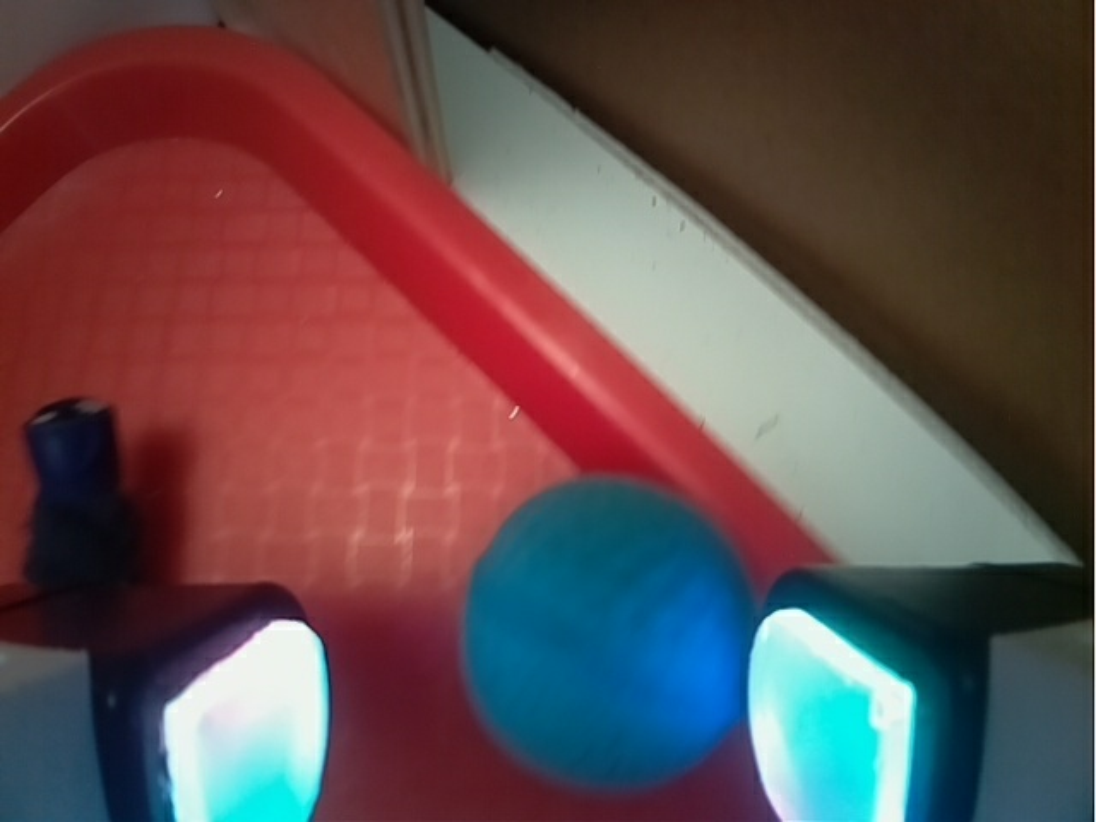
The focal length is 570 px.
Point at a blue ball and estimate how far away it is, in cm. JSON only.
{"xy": [610, 607], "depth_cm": 6.4}
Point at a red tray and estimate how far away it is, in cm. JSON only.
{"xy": [339, 418], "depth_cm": 10.4}
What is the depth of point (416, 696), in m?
0.092
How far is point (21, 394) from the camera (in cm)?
10.2
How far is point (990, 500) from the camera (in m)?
0.110
